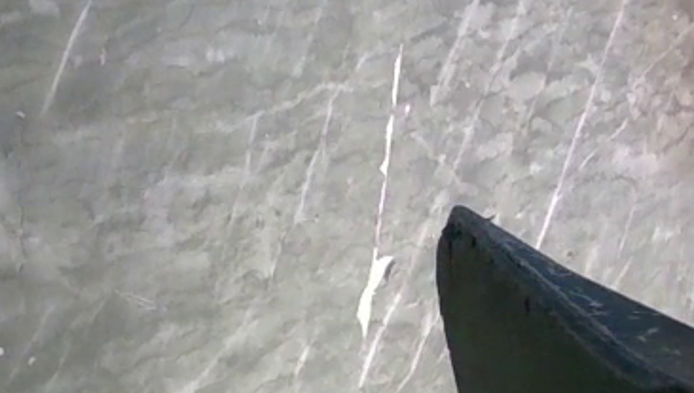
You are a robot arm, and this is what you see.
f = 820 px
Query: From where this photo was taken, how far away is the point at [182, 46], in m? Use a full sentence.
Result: Relative to the camera, the point at [182, 46] sits at a depth of 0.247 meters.
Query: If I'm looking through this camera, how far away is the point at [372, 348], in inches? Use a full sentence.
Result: From the viewpoint of this photo, the point at [372, 348] is 13.4 inches away.
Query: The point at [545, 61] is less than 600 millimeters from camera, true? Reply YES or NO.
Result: YES.
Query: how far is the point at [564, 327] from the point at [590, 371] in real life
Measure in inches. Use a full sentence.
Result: The vector from the point at [590, 371] to the point at [564, 327] has a length of 0.3 inches.
